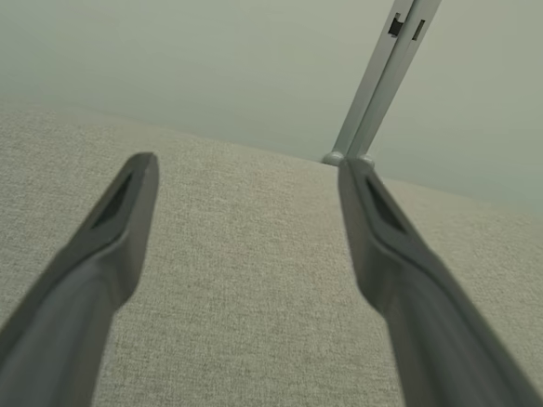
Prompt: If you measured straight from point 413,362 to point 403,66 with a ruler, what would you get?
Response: Approximately 73.9 cm.

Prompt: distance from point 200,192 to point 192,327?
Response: Close to 13.1 cm.

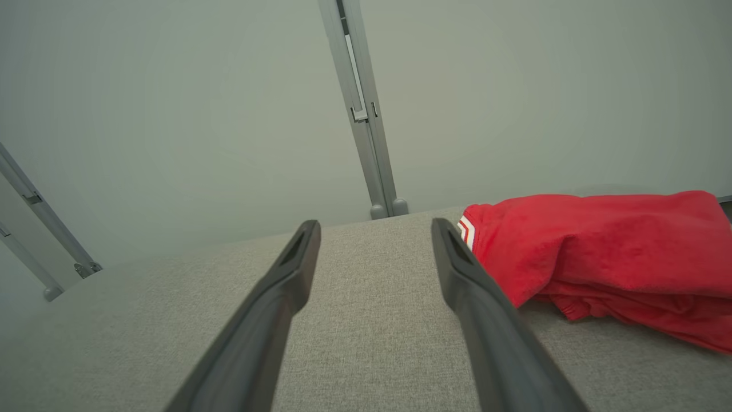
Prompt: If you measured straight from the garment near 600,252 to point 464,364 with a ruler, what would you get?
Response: Approximately 12.5 cm.

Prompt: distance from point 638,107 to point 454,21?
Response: Close to 42.5 cm.

